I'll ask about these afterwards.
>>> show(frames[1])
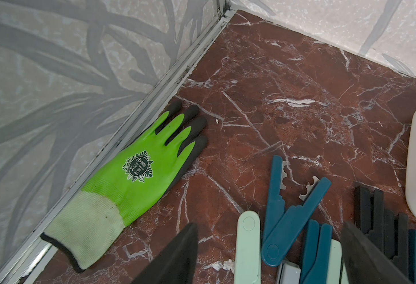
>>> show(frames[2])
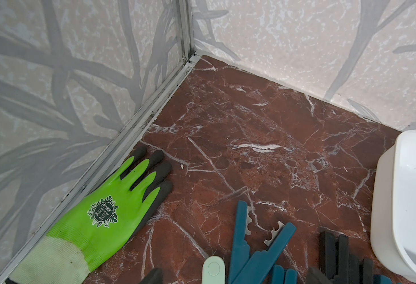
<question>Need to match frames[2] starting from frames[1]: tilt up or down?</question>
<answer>Up</answer>
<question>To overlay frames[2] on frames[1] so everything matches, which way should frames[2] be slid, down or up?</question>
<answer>Up</answer>
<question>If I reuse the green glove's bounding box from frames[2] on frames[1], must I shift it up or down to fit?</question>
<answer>Up</answer>
